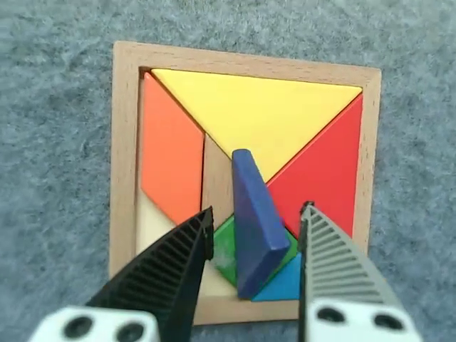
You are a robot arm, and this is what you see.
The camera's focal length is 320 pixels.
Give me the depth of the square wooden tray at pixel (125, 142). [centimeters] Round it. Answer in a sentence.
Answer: The square wooden tray at pixel (125, 142) appears at a camera distance of 13 cm.
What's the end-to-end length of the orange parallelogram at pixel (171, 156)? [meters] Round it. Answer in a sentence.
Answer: The overall length of the orange parallelogram at pixel (171, 156) works out to 0.05 m.
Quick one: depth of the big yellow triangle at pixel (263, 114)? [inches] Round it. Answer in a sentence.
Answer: The distance between the lens and the big yellow triangle at pixel (263, 114) is 6 in.
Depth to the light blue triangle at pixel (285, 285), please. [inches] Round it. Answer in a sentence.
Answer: Relative to the camera, the light blue triangle at pixel (285, 285) sits at a depth of 6 in.
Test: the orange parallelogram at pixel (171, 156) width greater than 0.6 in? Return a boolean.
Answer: True
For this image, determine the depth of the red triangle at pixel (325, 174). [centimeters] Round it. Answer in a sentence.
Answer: Looking through the camera, the red triangle at pixel (325, 174) is about 15 cm away.
